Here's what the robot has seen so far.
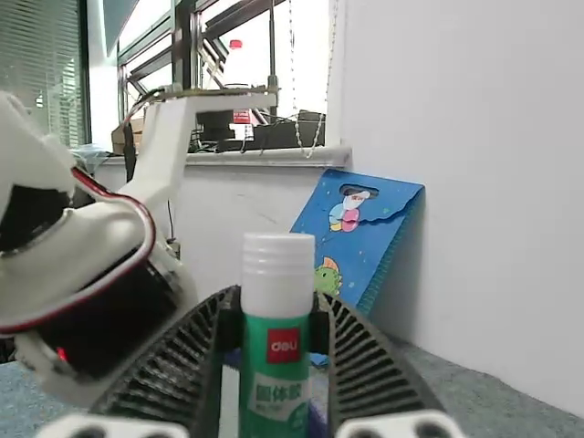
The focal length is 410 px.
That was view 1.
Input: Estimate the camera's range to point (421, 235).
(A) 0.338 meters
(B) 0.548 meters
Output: B
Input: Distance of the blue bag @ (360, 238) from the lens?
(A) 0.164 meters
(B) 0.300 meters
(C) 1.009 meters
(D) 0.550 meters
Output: D
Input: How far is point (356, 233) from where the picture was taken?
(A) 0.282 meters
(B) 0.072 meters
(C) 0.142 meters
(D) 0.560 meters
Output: D
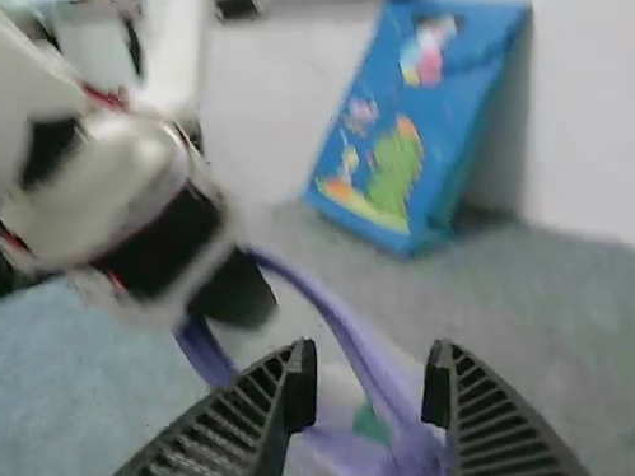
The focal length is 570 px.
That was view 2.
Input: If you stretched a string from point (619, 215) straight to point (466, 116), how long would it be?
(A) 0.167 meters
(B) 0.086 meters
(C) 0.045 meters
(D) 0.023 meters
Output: A
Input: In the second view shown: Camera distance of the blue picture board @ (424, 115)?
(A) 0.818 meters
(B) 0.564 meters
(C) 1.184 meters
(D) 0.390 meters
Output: B
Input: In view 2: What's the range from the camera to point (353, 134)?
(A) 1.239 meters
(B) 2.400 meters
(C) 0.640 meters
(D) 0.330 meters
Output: C
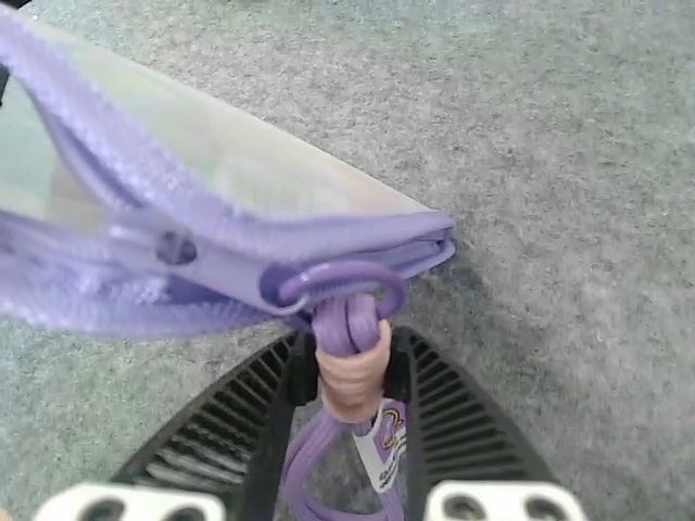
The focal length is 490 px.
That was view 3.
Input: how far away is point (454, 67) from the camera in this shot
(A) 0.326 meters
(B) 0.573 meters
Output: A
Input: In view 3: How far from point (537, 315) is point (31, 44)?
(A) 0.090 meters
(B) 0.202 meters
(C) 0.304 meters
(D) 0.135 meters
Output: B
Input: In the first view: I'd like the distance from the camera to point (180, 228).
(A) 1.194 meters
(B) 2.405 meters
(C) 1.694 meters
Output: A
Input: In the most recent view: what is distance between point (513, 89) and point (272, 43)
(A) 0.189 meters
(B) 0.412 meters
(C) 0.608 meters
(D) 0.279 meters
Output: A
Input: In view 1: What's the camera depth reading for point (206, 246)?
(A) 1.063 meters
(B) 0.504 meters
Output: A
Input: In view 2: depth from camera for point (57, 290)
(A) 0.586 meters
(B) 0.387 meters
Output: A
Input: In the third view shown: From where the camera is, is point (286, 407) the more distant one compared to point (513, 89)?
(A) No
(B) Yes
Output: A
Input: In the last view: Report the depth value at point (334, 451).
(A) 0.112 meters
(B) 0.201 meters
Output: B
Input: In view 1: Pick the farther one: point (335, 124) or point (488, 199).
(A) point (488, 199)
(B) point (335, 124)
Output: B
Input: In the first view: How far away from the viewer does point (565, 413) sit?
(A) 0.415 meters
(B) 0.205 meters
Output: A
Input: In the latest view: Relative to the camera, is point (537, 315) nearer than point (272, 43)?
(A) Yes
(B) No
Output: A
